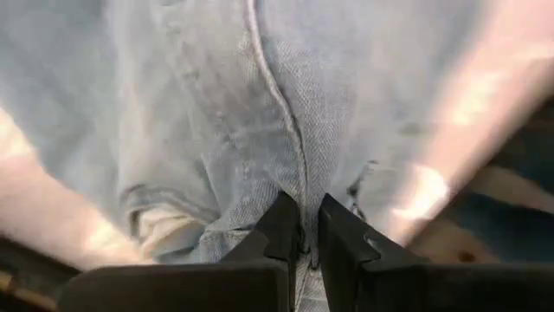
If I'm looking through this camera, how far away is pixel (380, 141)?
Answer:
9.9in, roughly.
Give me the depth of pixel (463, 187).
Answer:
About 11.0in from the camera.
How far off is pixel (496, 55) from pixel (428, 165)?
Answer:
I get 4.3in.
